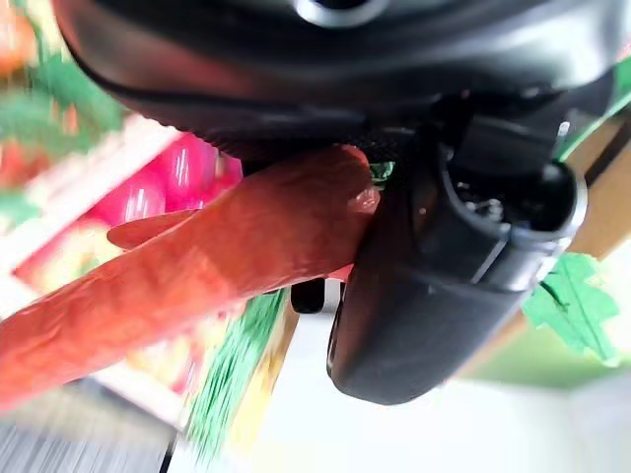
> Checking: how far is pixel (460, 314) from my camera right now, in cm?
5.8 centimeters
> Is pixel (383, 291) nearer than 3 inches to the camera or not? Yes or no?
yes
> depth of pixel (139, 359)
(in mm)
326 millimeters
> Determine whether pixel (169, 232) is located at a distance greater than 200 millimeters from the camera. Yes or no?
no
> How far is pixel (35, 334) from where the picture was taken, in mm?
85 millimeters
